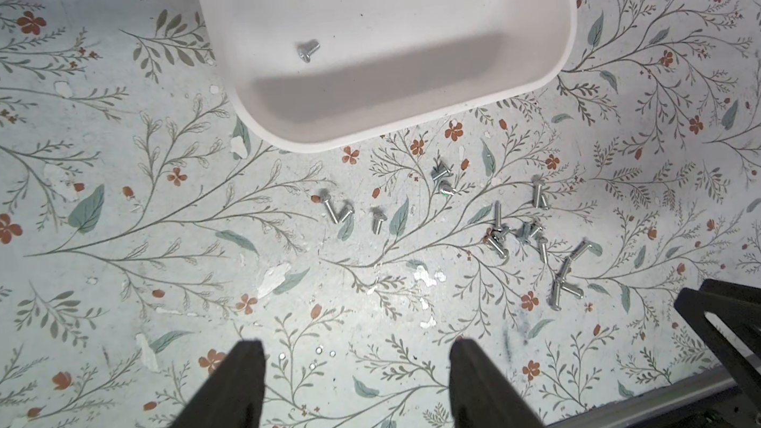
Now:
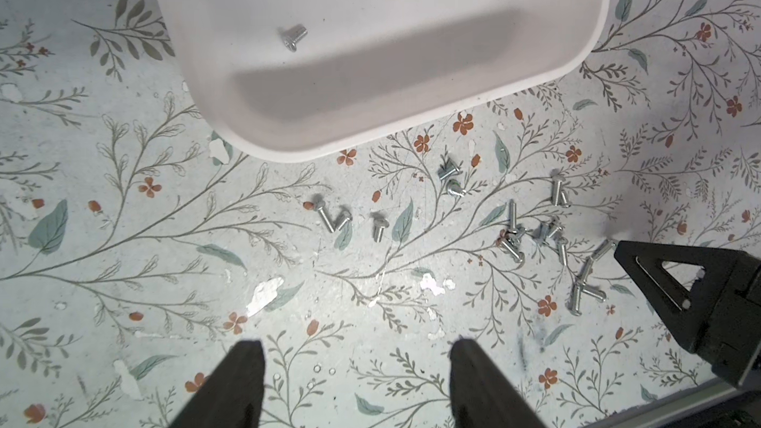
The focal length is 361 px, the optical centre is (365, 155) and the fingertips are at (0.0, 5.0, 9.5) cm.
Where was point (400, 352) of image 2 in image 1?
[395, 339]
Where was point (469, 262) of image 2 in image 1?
[459, 257]
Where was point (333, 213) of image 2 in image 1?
[337, 207]
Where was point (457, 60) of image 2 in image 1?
[449, 75]
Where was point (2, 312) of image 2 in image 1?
[40, 284]
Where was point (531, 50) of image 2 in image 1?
[512, 67]
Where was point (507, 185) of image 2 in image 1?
[492, 187]
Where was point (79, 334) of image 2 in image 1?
[107, 308]
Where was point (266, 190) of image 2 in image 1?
[278, 183]
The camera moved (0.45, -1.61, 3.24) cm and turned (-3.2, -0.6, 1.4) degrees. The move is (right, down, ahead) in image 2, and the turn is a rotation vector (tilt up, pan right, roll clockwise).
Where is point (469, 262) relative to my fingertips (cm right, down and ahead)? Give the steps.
In image 1: (459, 257)
Lens distortion: small
Corrected for the turn = (459, 257) rotated by (3.2, 0.6, -1.4) degrees = (464, 233)
Shift in y = 233 − 262 = -29 px
Pixels from centre = 233 − 155 = 78 px
Depth = (focal length × move down − pixels from centre × move ahead) ÷ shift = (361 × (-1.61) − 78 × 3.24) ÷ (-29) = (-581.21 − 252.72) ÷ (-29) = -833.93 ÷ (-29) = 28.8 cm
Right of the camera ≈ 8.4 cm
Down from the camera ≈ 8.0 cm
Offset = (right, down, depth) − fingertips = (8.4, 8.0, 28.8) − (0.0, 5.0, 9.5) = (8.4, 3.0, 19.3) cm
Between the fingers? no
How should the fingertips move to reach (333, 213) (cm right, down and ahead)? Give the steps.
In image 1: (337, 207)
Lens distortion: small
Corrected for the turn = (337, 207) rotated by (3.2, 0.6, -1.4) degrees = (342, 187)
Shift in y = 187 − 213 = -26 px
Pixels from centre = 187 − 155 = 32 px
Depth = (focal length × move down − pixels from centre × move ahead) ÷ shift = (361 × (-1.61) − 32 × 3.24) ÷ (-26) = (-581.21 − 103.68) ÷ (-26) = -684.89 ÷ (-26) = 26.3 cm
Right of the camera ≈ -2.4 cm
Down from the camera ≈ 4.0 cm
Offset = (right, down, depth) − fingertips = (-2.4, 4.0, 26.3) − (0.0, 5.0, 9.5) = (-2.4, -1.0, 16.8) cm
Between the fingers? no
